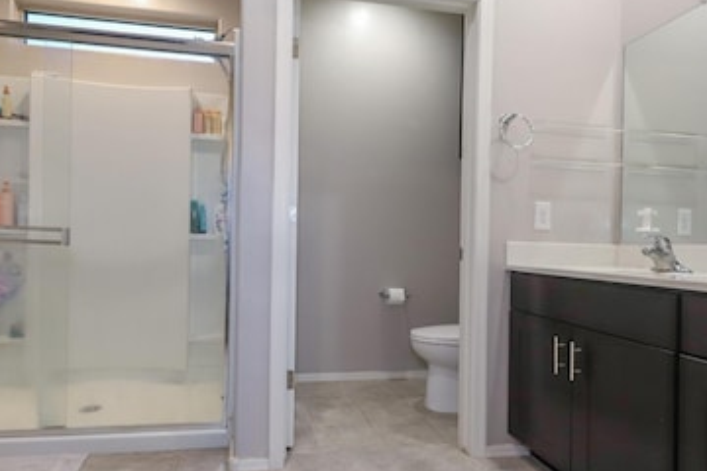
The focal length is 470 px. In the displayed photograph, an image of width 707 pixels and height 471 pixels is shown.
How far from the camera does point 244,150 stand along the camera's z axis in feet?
6.00

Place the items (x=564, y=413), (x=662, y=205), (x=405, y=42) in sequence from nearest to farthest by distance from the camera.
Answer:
(x=564, y=413) < (x=662, y=205) < (x=405, y=42)

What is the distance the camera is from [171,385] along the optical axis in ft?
7.47

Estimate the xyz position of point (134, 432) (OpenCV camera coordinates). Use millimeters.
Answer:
(-958, 861, 1919)

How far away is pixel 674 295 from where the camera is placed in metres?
1.33

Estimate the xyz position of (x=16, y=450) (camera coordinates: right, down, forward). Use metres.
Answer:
(-1.41, 0.90, 1.80)

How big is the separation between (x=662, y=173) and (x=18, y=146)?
2.91 m

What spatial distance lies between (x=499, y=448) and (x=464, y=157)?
1.26 m

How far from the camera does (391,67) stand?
3301 millimetres

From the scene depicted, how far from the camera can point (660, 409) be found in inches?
52.6

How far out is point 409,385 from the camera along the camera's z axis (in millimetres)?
3028

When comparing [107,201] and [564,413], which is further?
[107,201]

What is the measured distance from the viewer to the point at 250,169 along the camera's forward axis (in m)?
1.83

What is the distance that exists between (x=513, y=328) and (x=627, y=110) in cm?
107

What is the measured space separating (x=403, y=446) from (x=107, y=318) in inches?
61.9

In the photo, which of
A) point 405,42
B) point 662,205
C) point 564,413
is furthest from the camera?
point 405,42

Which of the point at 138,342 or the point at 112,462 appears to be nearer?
the point at 112,462

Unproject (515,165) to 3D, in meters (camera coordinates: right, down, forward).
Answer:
(0.67, -0.28, 2.09)

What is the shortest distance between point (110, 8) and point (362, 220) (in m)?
2.10

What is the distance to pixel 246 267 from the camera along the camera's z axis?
1817 mm

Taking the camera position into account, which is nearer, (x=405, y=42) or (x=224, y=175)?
(x=224, y=175)

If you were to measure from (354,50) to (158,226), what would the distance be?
179 cm

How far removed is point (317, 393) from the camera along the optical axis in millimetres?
2821
